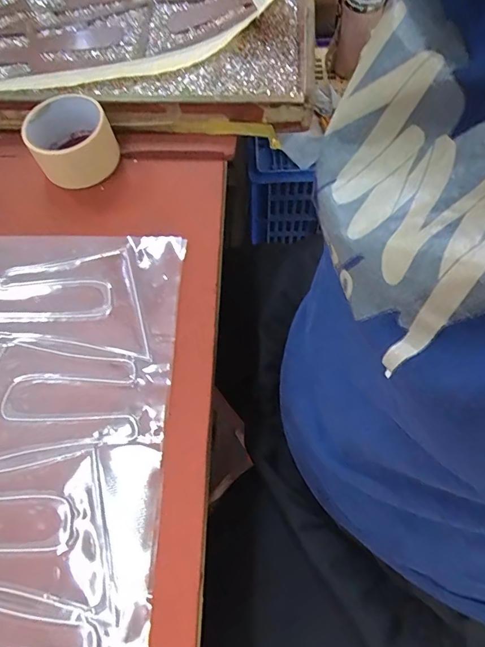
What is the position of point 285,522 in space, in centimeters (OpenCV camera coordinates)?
(4.3, 20.0, 42.9)

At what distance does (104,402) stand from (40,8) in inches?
21.37

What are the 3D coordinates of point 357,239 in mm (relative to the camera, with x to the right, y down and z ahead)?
(52, -38, 194)

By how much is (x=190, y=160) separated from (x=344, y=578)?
0.45 m

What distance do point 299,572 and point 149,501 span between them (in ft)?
0.59

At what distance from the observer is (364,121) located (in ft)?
0.64

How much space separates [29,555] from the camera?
31.7 centimetres

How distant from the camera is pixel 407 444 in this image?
232 mm

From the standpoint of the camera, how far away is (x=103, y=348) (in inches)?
15.36

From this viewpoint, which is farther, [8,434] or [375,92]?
[8,434]

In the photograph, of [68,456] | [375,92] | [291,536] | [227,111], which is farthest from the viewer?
[227,111]

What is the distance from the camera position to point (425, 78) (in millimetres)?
170

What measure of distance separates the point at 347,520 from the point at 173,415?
167 mm

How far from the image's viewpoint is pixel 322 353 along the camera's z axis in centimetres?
32.9

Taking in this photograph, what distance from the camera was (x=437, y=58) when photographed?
0.544 ft

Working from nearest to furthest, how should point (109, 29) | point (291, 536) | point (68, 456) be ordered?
point (68, 456) → point (291, 536) → point (109, 29)

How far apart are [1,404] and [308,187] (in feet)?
2.44

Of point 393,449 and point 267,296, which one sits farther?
point 267,296

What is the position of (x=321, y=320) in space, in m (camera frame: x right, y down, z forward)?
(0.060, -0.002, 0.328)

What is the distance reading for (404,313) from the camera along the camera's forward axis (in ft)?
0.59

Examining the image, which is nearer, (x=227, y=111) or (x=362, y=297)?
(x=362, y=297)

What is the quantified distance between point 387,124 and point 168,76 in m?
0.43

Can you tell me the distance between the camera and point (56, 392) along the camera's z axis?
37.4 cm
